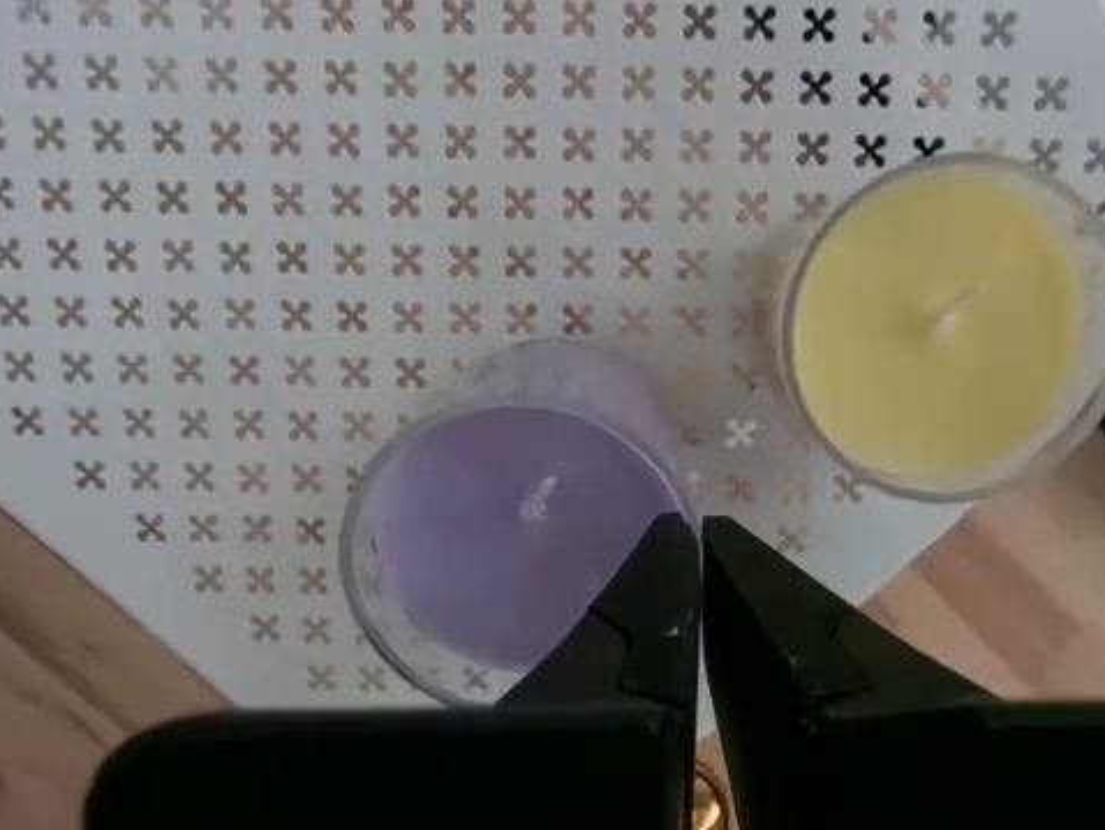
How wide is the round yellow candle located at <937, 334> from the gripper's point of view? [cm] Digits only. 4.4
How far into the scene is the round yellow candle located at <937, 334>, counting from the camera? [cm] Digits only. 10.9
